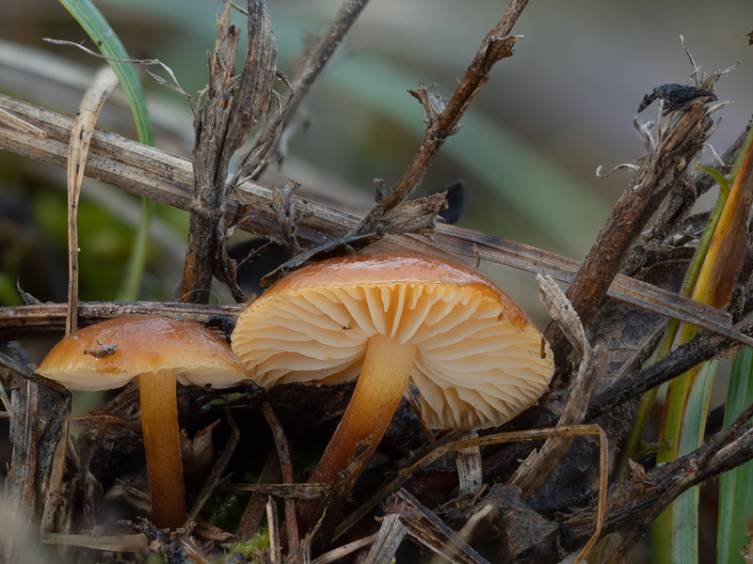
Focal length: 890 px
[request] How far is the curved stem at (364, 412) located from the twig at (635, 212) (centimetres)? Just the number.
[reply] 3.2
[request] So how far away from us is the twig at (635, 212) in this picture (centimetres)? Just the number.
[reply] 8.4
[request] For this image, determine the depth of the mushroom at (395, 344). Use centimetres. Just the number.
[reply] 8.8
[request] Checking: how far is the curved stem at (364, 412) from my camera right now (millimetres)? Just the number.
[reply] 87
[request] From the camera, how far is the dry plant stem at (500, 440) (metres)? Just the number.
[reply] 0.087
